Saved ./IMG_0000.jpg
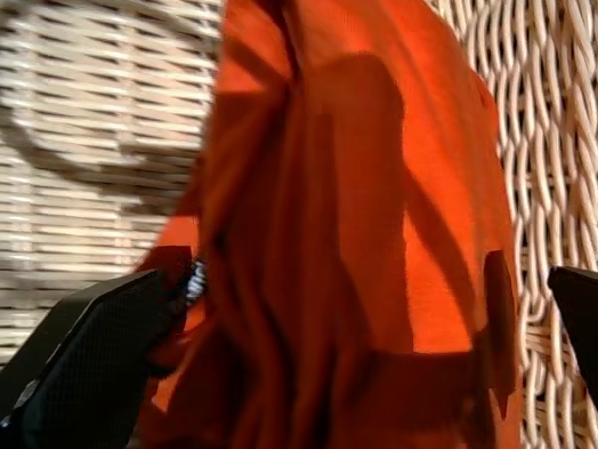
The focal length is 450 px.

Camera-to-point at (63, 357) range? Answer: Estimated at 6.7 centimetres.
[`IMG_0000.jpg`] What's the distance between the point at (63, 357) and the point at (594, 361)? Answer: It comes to 9.9 centimetres.
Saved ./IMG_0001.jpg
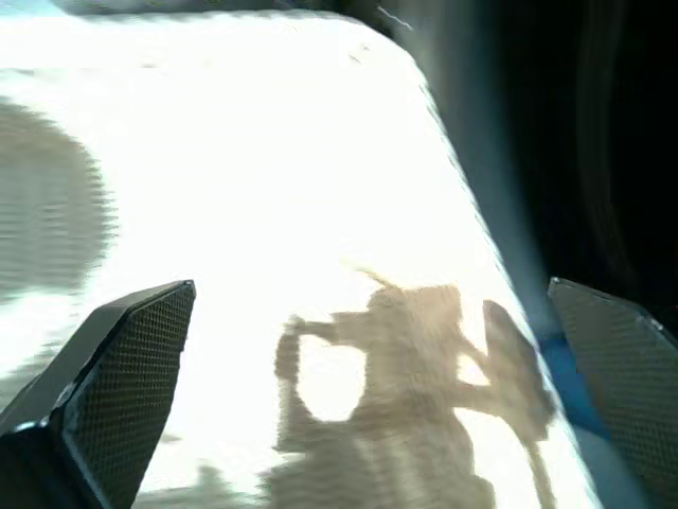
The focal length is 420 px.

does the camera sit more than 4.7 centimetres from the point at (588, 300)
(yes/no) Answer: Yes
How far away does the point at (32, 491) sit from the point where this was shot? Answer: Looks like 5.4 centimetres.
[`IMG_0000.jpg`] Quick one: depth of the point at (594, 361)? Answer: Close to 8.8 centimetres.
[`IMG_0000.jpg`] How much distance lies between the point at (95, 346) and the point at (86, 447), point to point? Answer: My estimate is 1.6 centimetres.
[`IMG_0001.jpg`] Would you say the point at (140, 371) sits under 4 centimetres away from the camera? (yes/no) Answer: No
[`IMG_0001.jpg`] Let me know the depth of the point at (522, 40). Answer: I'd estimate 15.5 centimetres.
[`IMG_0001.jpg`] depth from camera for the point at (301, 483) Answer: Close to 18.0 centimetres.
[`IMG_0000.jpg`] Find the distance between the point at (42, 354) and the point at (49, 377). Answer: I'd say 0.5 centimetres.
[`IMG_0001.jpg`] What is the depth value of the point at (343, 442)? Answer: I'd estimate 18.6 centimetres.
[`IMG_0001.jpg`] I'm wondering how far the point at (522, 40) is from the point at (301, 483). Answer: That's roughly 20.1 centimetres.
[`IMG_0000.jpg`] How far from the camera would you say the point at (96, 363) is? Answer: 7.6 centimetres from the camera.
